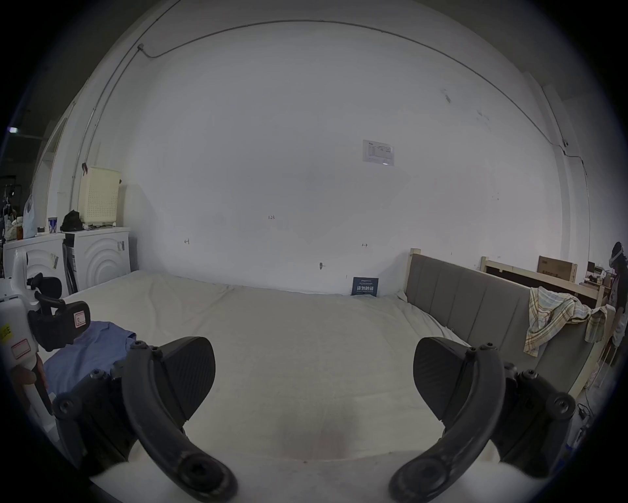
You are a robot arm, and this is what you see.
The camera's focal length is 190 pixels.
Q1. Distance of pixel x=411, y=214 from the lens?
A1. Depth: 115.9 centimeters.

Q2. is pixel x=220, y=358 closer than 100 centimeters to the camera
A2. yep

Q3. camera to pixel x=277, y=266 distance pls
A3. About 118.4 centimeters.

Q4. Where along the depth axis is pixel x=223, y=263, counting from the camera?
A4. Its depth is about 117.5 centimeters.

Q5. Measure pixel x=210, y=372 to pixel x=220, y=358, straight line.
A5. Estimated: 52.2 centimeters.

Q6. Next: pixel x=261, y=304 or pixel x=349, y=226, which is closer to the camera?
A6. That would be pixel x=261, y=304.

